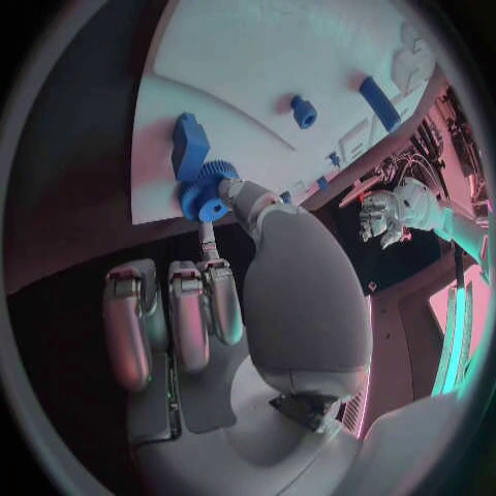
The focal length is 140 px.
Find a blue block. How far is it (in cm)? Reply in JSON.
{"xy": [191, 145], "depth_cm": 5.2}
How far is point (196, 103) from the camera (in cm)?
5.7
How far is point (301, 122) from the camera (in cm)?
6.4
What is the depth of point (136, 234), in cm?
13.3
